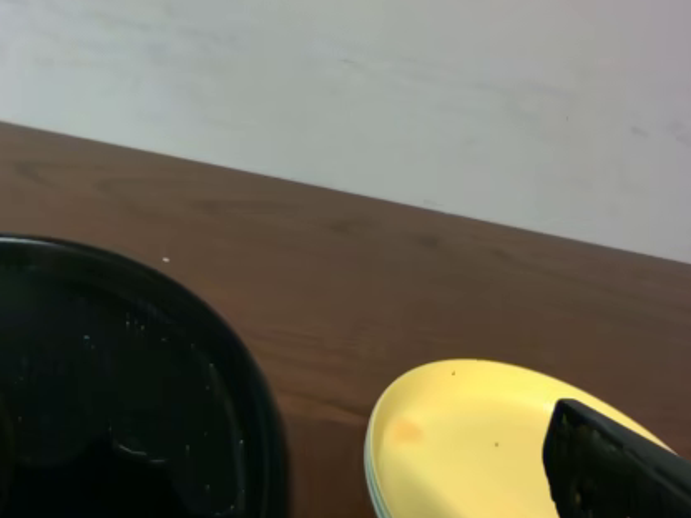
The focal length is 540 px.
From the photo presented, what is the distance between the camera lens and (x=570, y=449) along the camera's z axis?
9.5 cm

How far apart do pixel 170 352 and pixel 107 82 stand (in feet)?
1.207

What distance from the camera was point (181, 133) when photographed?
582 millimetres

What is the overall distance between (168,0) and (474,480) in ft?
1.625

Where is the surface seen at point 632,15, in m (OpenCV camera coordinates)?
(0.259, -0.222, 0.523)

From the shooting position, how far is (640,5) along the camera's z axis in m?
0.519

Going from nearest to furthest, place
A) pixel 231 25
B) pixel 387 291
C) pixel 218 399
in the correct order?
pixel 218 399, pixel 387 291, pixel 231 25

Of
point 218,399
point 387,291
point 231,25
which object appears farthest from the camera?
point 231,25

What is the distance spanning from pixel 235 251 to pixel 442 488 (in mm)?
249

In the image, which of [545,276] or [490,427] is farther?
[545,276]

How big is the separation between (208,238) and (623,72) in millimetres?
424

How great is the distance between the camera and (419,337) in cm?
41.2

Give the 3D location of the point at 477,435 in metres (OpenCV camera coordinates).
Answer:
(0.077, 0.105, 0.335)

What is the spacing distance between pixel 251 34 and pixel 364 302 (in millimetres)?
297

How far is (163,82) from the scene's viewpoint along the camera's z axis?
1.813 feet

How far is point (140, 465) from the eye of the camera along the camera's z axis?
0.260 meters

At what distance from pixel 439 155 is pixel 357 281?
0.674 ft

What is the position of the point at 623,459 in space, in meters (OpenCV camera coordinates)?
(0.039, 0.028, 0.082)

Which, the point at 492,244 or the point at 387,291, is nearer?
the point at 387,291

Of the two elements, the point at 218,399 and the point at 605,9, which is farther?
the point at 605,9

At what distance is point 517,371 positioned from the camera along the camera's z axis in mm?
365

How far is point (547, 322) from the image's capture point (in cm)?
47.4

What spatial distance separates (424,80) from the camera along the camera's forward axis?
0.550m
